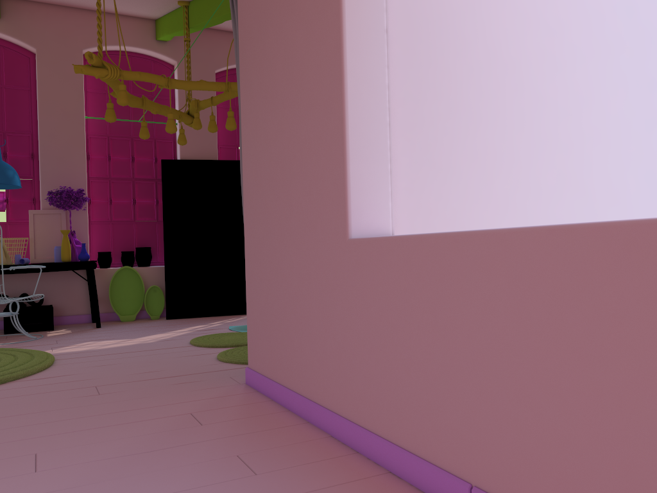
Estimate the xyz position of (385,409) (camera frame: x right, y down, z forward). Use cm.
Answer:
(23, 63, 228)

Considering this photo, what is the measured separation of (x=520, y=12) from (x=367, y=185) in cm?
143

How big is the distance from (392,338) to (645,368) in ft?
3.43

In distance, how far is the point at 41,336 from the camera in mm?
6366

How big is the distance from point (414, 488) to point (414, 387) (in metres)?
0.36

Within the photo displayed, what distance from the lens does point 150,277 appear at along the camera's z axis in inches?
309

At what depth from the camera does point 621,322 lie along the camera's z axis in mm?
1347

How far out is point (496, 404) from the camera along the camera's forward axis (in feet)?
5.65

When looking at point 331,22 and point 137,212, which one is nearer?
point 331,22

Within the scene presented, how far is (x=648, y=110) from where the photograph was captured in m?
3.60

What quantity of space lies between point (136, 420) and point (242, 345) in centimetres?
227

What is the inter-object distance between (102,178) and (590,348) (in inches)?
295

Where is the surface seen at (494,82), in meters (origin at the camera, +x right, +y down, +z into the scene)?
(0.88, -0.90, 3.02)

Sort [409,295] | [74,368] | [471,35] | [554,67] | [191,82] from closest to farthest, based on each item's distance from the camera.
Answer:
[409,295]
[471,35]
[554,67]
[74,368]
[191,82]

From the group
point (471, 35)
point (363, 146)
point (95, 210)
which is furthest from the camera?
point (95, 210)

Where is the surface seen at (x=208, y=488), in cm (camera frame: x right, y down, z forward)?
(-45, 88, 213)

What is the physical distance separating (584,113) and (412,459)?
2.33m

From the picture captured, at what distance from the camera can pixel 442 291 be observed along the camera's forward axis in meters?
1.94

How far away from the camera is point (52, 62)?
7.32 metres

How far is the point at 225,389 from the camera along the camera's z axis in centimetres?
365

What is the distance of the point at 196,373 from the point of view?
416cm

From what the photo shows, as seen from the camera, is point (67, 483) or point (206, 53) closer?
point (67, 483)

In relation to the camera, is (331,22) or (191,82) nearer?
(331,22)
